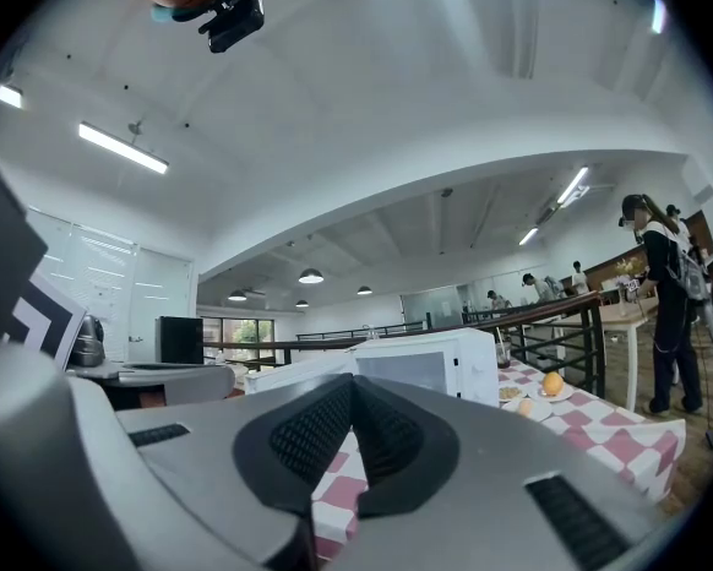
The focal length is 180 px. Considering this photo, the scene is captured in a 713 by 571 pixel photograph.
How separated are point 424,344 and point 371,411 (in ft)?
1.60

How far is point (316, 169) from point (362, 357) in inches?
76.48

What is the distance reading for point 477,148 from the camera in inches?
45.76

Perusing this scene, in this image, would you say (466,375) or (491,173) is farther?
(491,173)

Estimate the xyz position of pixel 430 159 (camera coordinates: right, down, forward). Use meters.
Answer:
(0.627, -1.046, 1.311)

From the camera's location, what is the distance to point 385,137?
1487 mm

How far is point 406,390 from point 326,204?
180.2cm

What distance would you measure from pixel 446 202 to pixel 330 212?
219.5cm

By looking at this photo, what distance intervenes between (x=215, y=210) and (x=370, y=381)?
146.22 inches

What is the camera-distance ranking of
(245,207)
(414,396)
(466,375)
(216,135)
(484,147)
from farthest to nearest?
(245,207)
(216,135)
(484,147)
(466,375)
(414,396)

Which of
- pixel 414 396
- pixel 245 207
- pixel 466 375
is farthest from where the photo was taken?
pixel 245 207

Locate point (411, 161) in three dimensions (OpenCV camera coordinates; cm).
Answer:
(47.5, -106.6, 137.8)

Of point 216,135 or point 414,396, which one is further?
point 216,135

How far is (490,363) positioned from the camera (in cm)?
41.0

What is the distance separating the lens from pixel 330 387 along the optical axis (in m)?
0.09

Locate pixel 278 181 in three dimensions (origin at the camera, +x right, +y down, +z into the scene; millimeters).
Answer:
(-950, -1270, 1980)

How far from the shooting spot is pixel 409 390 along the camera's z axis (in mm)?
83

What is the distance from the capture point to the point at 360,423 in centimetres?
9.3

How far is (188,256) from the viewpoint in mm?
2346

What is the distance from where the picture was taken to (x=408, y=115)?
1.41 meters

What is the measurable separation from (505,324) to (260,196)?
2813 millimetres

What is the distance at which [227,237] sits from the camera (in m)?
2.31

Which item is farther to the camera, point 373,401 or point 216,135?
point 216,135
